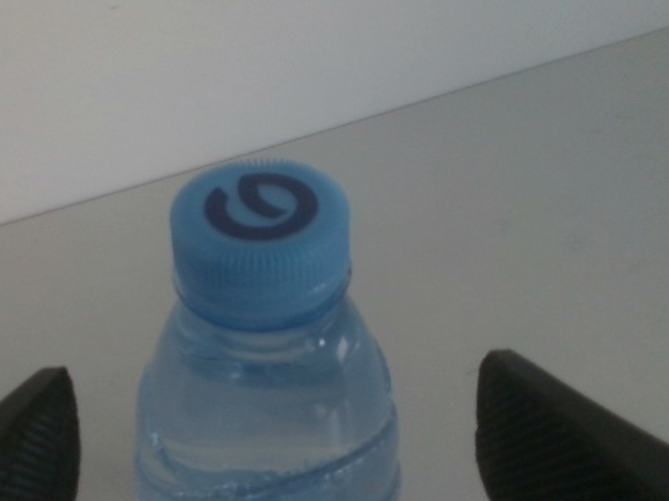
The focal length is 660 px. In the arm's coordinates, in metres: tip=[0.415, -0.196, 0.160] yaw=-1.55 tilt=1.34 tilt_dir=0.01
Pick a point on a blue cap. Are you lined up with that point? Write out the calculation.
Blue cap: at (262, 240)
Where the gripper would land, going straight down: below the picture
Gap right in the picture ≈ -0.001 m
Gap up in the picture ≈ 0.213 m
Picture right, in the arm's axes = (cos(yaw), sin(yaw)) = (cos(-1.55), sin(-1.55)) = (0.021, -1.000)
Picture up, in the arm's axes = (-sin(yaw), cos(yaw)) = (1.000, 0.021)
Move = gap right * picture right + gap up * picture up = -0.001 * (0.021, -1.000) + 0.213 * (1.000, 0.021) = (0.213, 0.005) m
Target = tip + move = (0.415, -0.196) + (0.213, 0.005) = (0.628, -0.191) m
Length of the move = sqrt(0.213^2 + 0.005^2) = 0.213 m
Lined up (within 0.02 m)? 0.213 >= 0.02, so no
